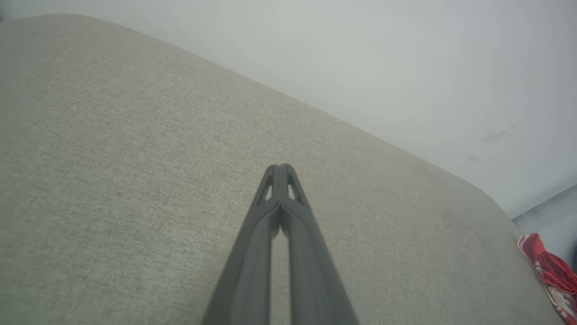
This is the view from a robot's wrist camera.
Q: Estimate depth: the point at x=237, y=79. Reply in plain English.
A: Around 40 cm.
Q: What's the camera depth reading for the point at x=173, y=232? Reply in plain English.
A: 17 cm or so.
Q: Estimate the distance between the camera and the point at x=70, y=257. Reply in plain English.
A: It's roughly 13 cm from the lens.
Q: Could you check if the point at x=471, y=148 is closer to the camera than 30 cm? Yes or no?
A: No
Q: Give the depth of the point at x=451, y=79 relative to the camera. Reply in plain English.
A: 59 cm.
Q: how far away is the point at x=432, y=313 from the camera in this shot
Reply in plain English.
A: The depth is 22 cm.
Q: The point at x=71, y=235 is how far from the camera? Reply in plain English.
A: 14 cm or so.
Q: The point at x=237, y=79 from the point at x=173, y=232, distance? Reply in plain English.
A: ~31 cm
